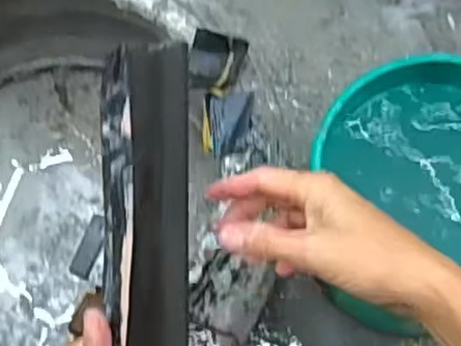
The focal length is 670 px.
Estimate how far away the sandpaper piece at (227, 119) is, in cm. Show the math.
Edge pixels: (230, 92), (230, 153)
Physical span ≈ 6.5 cm
Span in the image = 153 - 92 = 61 px
Distance = focal length * physical span / span in the image = 670 * 6.5 / 61 = 71.4 cm
